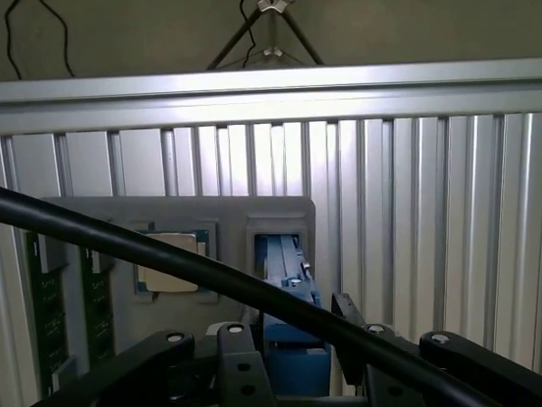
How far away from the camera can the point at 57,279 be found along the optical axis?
254 millimetres

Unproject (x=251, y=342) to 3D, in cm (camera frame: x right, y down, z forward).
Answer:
(-0.6, 4.2, 10.5)

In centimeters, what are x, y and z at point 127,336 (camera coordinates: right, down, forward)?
(-10.9, 10.1, 26.6)

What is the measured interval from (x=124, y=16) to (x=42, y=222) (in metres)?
1.221

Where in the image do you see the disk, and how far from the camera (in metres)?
[292, 353], 0.111 metres

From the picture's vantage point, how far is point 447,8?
1.102 m

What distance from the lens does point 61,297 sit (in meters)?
0.260

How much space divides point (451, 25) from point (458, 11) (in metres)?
0.049

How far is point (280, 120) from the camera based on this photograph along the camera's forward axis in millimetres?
258

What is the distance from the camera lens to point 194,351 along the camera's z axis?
111mm

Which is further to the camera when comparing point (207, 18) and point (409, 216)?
point (207, 18)

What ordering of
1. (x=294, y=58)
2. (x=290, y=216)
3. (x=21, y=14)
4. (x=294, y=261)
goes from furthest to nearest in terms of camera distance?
(x=21, y=14) > (x=294, y=58) > (x=290, y=216) > (x=294, y=261)

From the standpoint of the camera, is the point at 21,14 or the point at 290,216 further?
the point at 21,14

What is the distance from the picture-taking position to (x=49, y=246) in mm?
237

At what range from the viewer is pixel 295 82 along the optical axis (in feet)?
0.838

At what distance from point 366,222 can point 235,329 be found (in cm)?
17.1

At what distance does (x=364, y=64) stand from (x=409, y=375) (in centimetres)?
22.6

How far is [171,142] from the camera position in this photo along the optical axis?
26.1 centimetres
